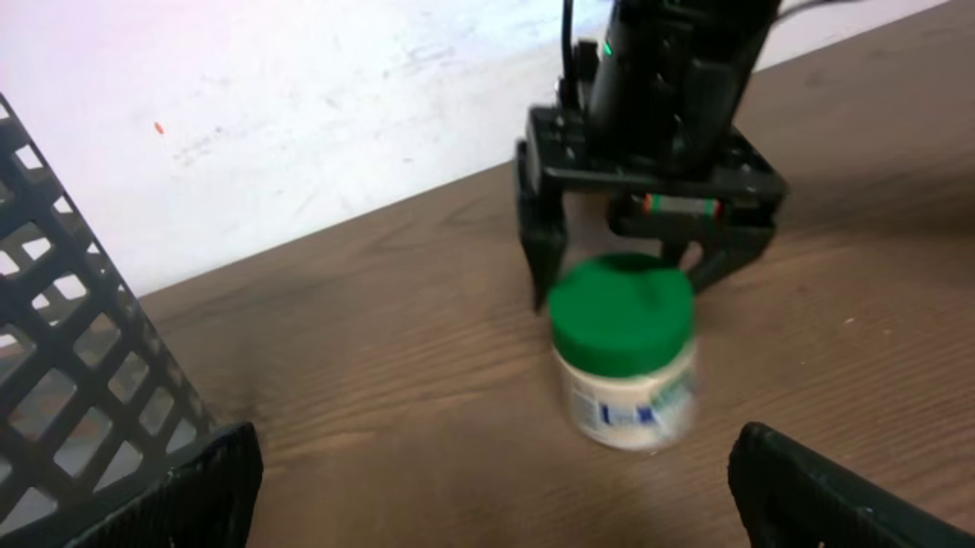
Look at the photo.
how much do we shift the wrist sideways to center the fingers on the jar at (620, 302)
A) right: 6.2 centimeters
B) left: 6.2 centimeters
A)
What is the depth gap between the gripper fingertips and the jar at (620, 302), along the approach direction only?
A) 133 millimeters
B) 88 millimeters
A)
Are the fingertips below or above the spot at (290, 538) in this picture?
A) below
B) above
B)
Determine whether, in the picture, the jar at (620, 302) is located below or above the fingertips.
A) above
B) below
A)
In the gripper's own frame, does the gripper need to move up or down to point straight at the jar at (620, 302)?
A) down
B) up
A)
